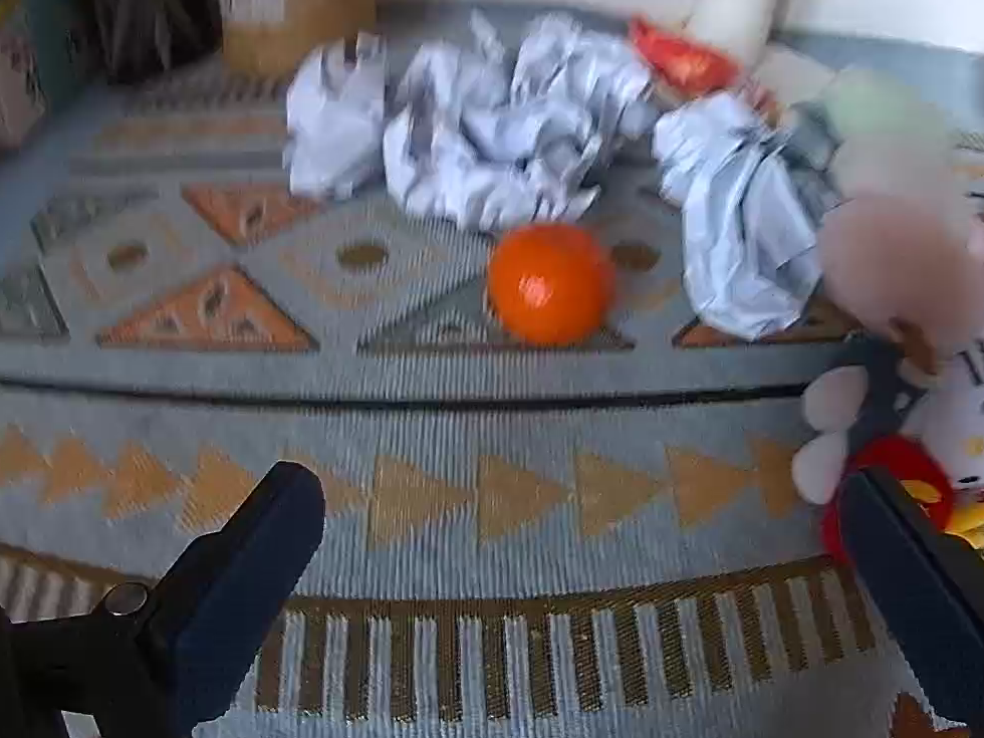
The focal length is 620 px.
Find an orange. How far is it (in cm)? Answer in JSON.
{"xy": [551, 282], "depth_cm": 18.1}
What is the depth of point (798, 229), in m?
0.18
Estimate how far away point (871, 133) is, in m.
0.17
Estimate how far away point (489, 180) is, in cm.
20.1
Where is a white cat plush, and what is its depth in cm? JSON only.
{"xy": [980, 398], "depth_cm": 14.5}
